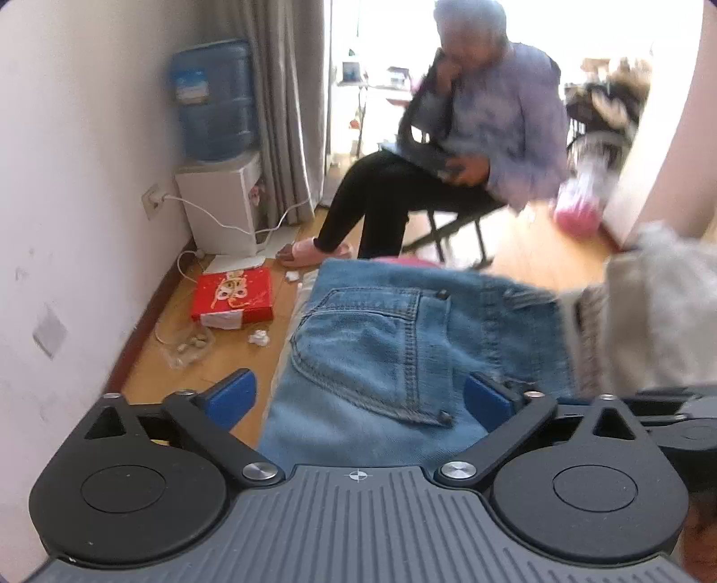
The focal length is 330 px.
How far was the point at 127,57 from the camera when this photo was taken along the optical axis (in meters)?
0.53

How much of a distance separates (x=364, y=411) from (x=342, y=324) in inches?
2.52

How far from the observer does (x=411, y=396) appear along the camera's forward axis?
0.18 meters

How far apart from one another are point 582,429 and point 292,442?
0.14 m

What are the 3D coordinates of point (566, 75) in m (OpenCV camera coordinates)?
(1.106, -1.167, 1.248)

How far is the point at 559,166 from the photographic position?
2.275ft

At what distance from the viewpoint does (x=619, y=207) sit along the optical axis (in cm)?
124.5

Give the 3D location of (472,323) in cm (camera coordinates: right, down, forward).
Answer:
(8.2, 2.1, 23.4)

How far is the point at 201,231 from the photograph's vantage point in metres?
1.04

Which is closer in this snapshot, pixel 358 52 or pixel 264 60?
pixel 264 60

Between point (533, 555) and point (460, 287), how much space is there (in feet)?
0.73

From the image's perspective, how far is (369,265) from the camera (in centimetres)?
27.5

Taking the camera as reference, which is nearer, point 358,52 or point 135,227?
point 135,227

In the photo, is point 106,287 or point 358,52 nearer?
point 106,287

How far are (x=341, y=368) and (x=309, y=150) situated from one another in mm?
1101

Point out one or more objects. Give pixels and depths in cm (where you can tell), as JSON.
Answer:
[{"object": "person", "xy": [493, 120], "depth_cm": 71.8}, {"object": "red box", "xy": [233, 298], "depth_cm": 91.9}, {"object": "water dispenser", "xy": [220, 134]}]

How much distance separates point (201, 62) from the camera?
664mm

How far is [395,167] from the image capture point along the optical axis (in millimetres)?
714
